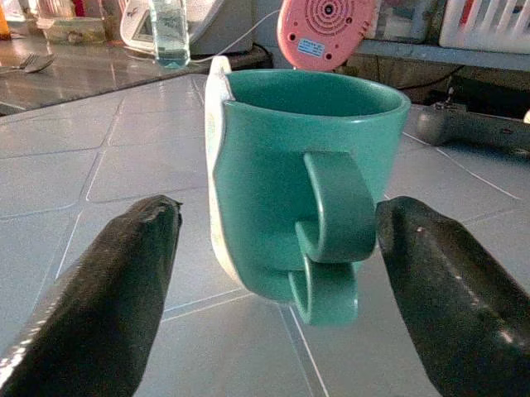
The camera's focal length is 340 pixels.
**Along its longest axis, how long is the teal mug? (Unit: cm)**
10.9 centimeters

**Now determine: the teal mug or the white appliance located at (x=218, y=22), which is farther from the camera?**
the white appliance

